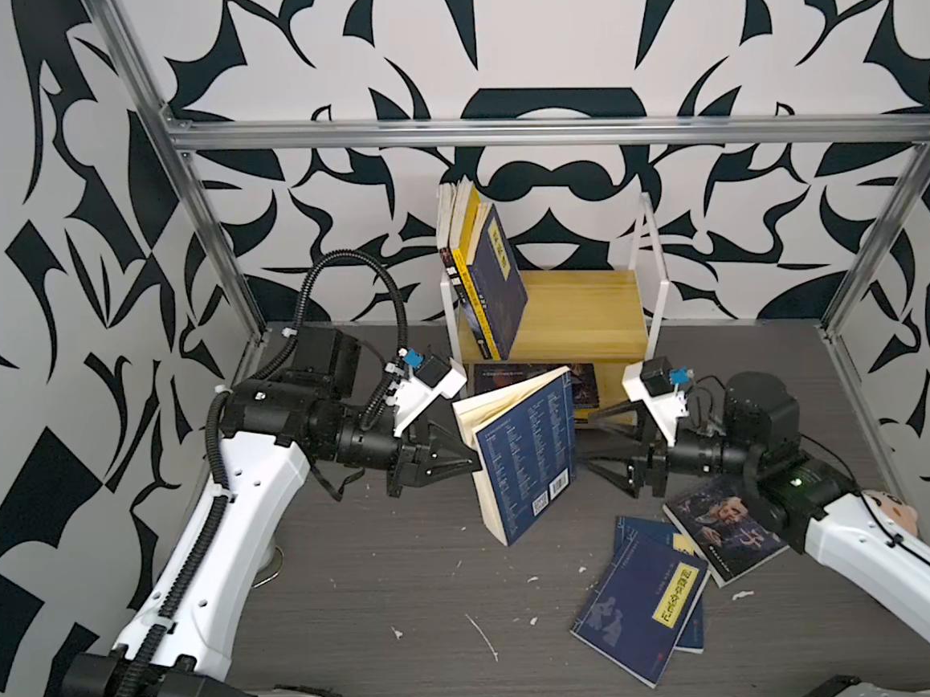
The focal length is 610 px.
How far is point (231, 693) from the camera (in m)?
0.426
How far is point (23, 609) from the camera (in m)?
0.700
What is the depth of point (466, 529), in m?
0.955
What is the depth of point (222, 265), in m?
1.136
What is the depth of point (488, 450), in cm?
62.0
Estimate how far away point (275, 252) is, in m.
1.153
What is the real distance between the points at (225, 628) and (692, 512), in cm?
70.8
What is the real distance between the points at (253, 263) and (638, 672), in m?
0.984
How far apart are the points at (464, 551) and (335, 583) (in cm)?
19.5
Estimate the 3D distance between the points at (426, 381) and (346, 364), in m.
0.085
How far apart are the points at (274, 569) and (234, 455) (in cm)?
48.1
